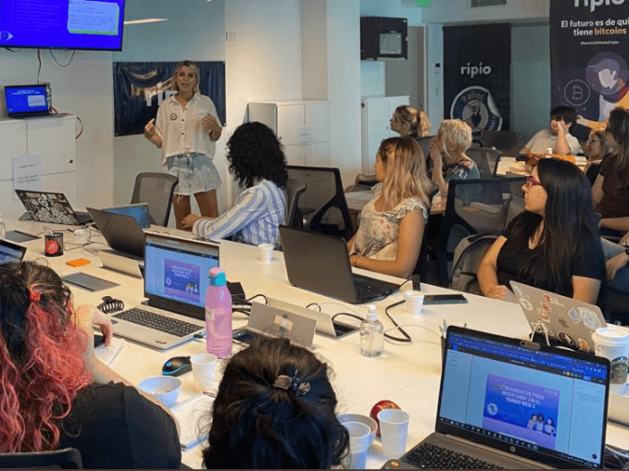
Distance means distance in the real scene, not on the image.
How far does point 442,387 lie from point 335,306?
51.5 inches

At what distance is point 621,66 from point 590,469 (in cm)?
703

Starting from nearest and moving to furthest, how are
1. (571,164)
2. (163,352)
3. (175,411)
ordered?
(175,411), (163,352), (571,164)

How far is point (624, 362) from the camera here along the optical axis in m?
2.46

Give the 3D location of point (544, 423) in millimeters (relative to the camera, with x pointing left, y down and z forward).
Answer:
(-511, 418, 2020)

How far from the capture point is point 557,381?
1.99 m

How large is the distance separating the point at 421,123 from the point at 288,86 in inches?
68.1

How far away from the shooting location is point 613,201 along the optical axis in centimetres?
573

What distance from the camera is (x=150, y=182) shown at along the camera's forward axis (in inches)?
228

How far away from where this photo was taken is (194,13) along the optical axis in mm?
8386

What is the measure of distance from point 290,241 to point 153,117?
4.83 metres

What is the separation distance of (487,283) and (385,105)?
6838mm

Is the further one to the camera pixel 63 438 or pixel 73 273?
pixel 73 273

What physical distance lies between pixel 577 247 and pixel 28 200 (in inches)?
124

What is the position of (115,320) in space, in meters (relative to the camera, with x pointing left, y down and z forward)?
(0.72, 0.31, 3.28)

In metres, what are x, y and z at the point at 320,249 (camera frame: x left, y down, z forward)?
(-0.03, 0.05, 3.51)

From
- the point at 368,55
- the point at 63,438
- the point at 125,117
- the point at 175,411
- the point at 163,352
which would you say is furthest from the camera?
the point at 368,55

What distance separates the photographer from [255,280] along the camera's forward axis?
152 inches

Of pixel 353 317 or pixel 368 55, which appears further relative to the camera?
pixel 368 55

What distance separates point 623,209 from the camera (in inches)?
224

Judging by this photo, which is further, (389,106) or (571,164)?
(389,106)

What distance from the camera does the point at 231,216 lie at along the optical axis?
4619mm

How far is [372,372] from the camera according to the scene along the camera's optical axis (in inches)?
109
